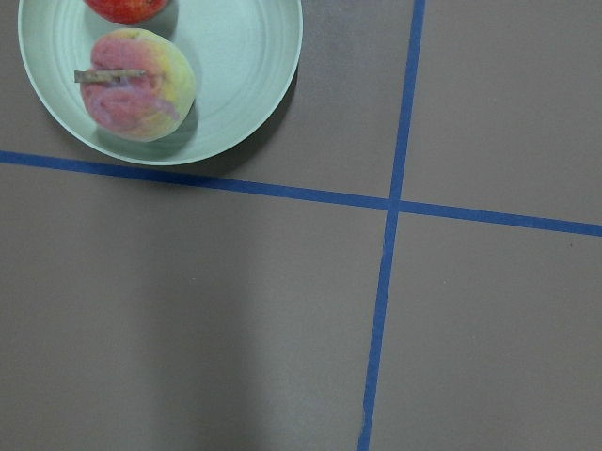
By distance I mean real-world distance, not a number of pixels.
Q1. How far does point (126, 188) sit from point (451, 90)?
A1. 30.2cm

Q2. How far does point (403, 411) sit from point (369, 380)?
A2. 4.3cm

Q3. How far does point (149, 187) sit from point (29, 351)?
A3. 17.8cm

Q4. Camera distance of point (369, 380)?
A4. 39.2cm

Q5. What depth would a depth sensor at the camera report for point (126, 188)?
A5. 38.1cm

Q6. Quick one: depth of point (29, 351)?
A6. 37.9cm

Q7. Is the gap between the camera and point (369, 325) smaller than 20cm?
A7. No

